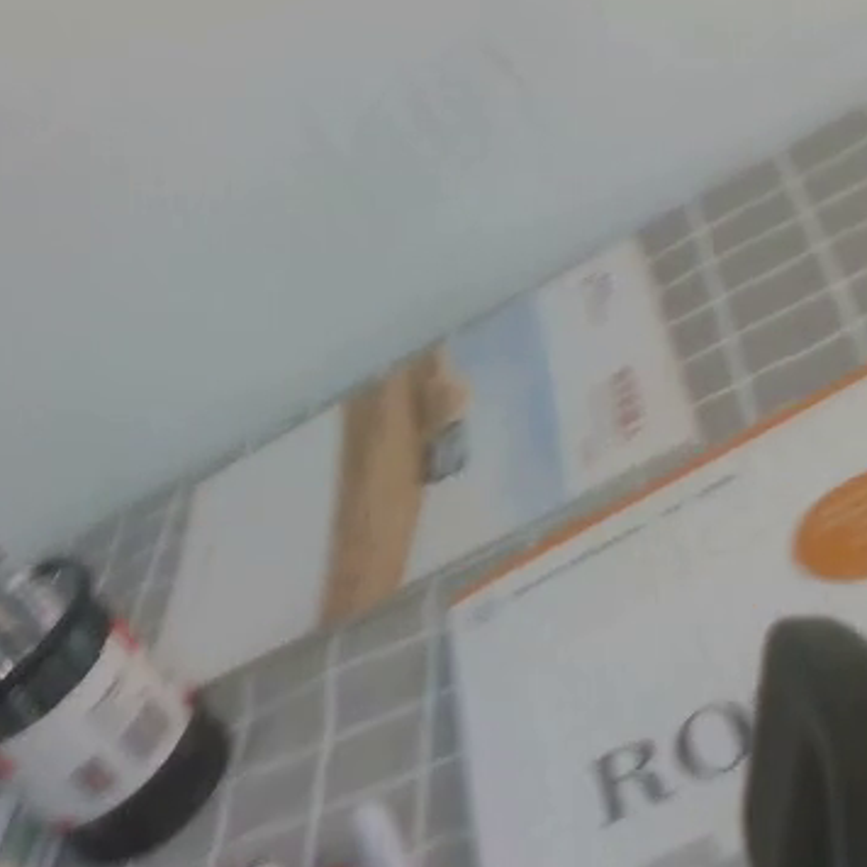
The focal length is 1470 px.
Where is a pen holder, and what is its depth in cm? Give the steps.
Pixel: (71, 717)
Endpoints: (6, 779), (147, 656)
Size in the image = √((147 − 6)² + (779 − 656)²) = 187 px
True size ≈ 7.1 cm
Distance = focal length × true size / size in the image = 1470 × 7.1 / 187 = 55.8 cm
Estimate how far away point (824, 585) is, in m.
0.446
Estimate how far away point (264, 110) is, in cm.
76.0
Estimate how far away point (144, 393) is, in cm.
87.5
